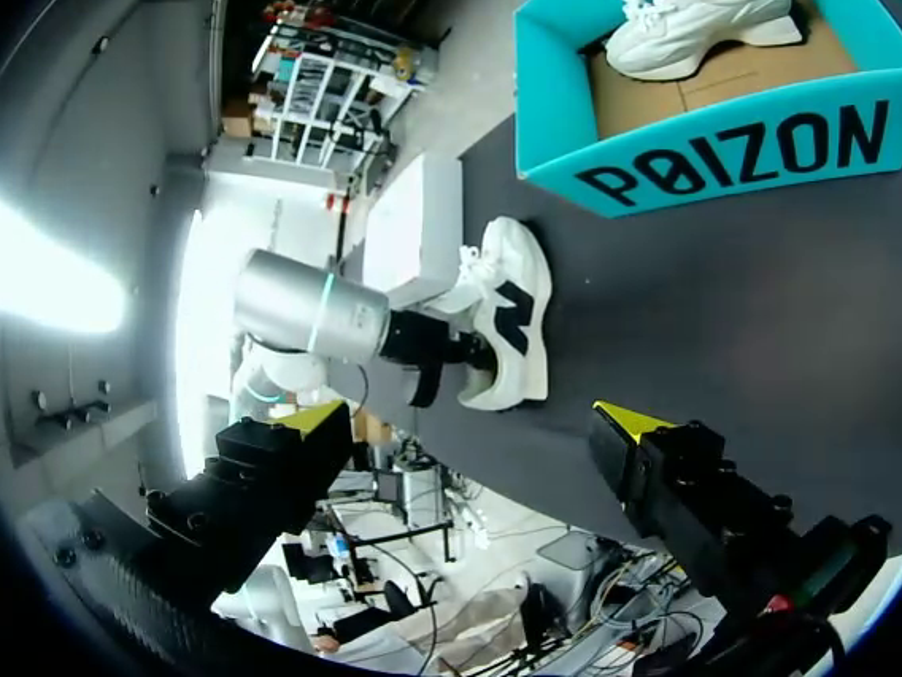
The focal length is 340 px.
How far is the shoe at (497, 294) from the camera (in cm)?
50.2
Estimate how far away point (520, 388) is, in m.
0.444
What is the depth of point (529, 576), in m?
1.294
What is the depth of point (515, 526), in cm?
146.6
